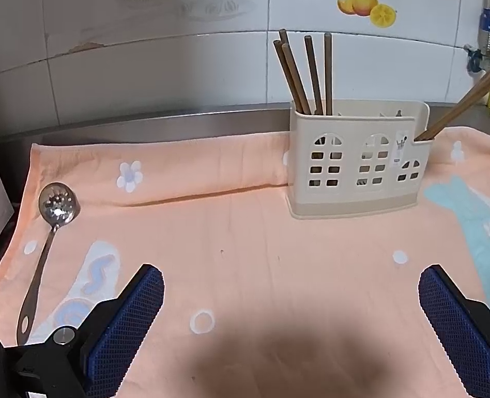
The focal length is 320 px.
Hey, which is nearer the camera, the peach-coloured towel at [268, 258] or the surface at [92, 189]?
the peach-coloured towel at [268, 258]
Hey, which is nearer the camera, the perforated steel ladle at [48, 237] or the surface at [393, 295]?
the surface at [393, 295]
Hey, which is nearer the camera, the surface at [149, 342] or the surface at [412, 105]?
the surface at [149, 342]
What depth does the camera see the surface at [41, 94] at?
about 40.1 cm
Depth reading at the surface at [341, 27]?
about 39.7 cm
What's the z-distance of the surface at [151, 170] from the camera?
about 44.6 cm
